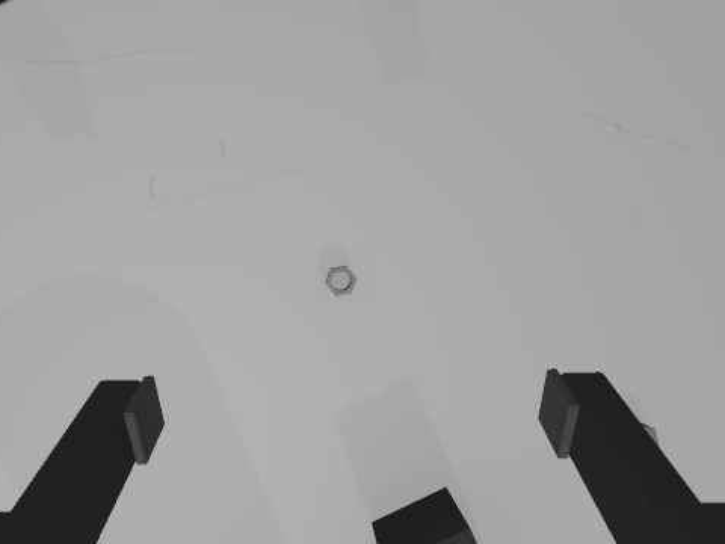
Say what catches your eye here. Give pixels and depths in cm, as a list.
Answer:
- nut (351, 283): 17.7 cm

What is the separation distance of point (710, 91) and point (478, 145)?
0.090 metres

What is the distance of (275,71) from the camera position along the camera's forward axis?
0.572ft

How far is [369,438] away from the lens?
0.614ft

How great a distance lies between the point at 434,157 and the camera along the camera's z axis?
0.183m

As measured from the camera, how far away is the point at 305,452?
0.185 metres

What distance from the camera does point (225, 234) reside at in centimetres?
17.6

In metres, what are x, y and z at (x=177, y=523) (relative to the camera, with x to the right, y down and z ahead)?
(-0.067, 0.091, 0.181)

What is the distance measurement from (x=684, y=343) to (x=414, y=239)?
11.3 cm

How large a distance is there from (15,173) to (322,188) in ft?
0.341

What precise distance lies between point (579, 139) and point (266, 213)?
11.7 cm

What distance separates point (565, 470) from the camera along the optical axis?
0.647 ft

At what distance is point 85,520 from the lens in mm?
94

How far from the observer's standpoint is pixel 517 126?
0.186 metres

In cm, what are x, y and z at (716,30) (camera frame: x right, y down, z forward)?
(13.0, -8.9, 19.3)

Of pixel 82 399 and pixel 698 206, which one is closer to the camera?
pixel 82 399
